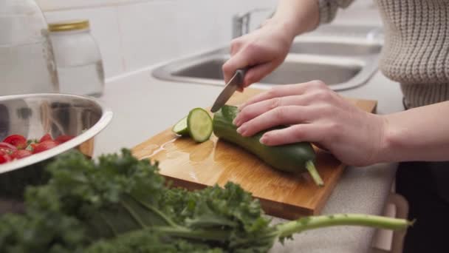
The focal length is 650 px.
- Depth to the knife located at [229, 89], please. [m] No need to be exact.
- 0.96 metres
- Distance of the jar lid located at [69, 26] from the lens? [m] No need to be exact.
- 1.07 metres
- closest to cam between the glass jar located at [77, 58] and the wooden cutting board located at [244, 169]?
- the wooden cutting board
- Please tell me the depth of the cucumber located at [267, 152] as seen from the camera. [m] No need to be exact.
- 0.83 metres
- How far from the camera would you say the cucumber slice located at [199, 124] is? [m] No need to be exact.
- 0.93 metres
- From where this photo was taken, how far away is pixel [171, 171]? [m] No need to be exact.
- 0.84 metres
- Pixel [94, 198] further away than pixel [287, 162]? Answer yes or no.
- no
